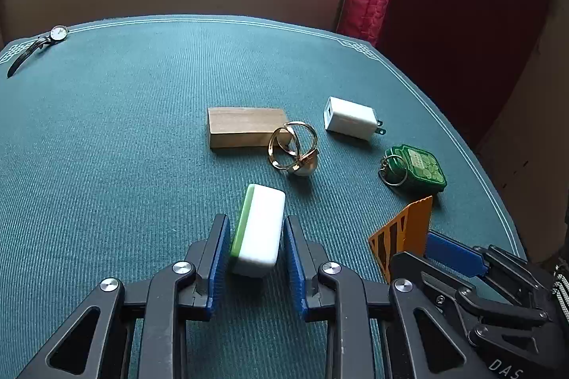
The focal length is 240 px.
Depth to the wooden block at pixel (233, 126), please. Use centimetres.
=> 16 centimetres
